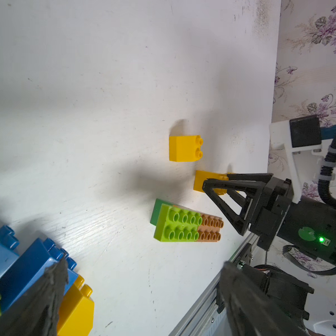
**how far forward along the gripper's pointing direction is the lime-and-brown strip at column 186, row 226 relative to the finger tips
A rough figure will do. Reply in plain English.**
The lime-and-brown strip at column 186, row 226 lies ahead of the gripper tips, along the gripper axis, by 0.09 metres.

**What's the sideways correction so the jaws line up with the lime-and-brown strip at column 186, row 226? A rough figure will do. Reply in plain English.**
Taken left-right from the claw, the lime-and-brown strip at column 186, row 226 is located 0.05 metres right.

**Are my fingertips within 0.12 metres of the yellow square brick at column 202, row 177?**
No.

